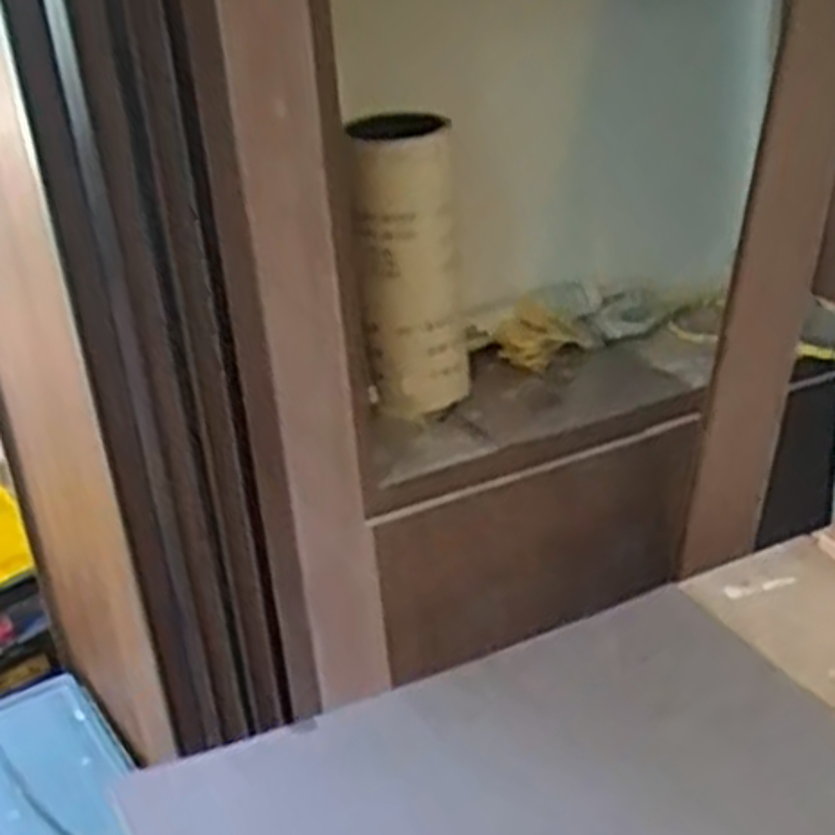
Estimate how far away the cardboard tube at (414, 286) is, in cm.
126.8
